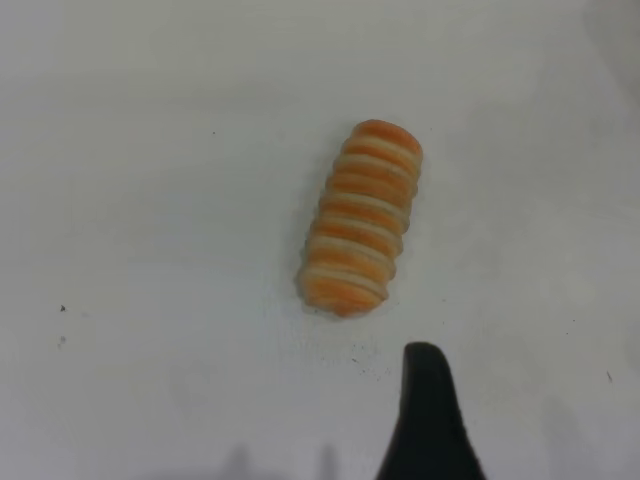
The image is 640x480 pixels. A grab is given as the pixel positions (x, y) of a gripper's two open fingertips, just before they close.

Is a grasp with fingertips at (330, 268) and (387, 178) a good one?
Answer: No

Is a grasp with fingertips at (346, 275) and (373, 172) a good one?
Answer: No

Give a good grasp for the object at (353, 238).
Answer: [[302, 202], [418, 239]]

